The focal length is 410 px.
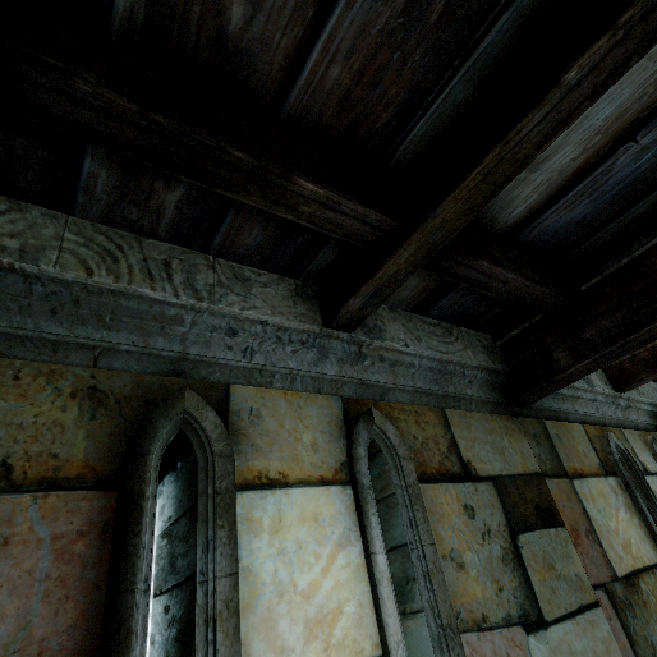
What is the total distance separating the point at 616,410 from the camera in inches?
154

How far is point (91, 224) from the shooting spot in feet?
5.62

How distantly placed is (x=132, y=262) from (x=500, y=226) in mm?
1775

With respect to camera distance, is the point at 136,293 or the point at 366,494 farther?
the point at 366,494

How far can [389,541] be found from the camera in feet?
6.49

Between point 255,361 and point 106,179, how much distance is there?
36.9 inches

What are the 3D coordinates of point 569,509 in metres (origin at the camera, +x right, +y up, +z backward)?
(1.63, -1.21, -2.68)

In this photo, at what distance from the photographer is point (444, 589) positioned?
1786 mm

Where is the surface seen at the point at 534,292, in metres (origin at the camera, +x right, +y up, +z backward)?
(1.17, 0.21, -2.25)

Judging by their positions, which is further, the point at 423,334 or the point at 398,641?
the point at 423,334

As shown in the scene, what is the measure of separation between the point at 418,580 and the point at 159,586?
1.09 meters

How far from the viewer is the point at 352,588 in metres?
1.62

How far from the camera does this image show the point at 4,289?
1.46 meters

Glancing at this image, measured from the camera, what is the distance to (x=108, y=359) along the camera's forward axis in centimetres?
162

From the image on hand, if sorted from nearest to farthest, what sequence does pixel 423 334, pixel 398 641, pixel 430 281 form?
1. pixel 398 641
2. pixel 430 281
3. pixel 423 334

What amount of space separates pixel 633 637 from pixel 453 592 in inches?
56.3

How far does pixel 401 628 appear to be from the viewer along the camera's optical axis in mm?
1643

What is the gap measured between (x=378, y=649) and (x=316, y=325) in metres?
1.37

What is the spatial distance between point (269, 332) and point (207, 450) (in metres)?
0.61

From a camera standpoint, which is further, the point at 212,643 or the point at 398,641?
the point at 398,641

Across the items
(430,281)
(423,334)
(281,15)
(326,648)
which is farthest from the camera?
(423,334)

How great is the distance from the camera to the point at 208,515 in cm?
148

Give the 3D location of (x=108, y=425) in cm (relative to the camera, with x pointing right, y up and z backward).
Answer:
(-78, -34, -150)
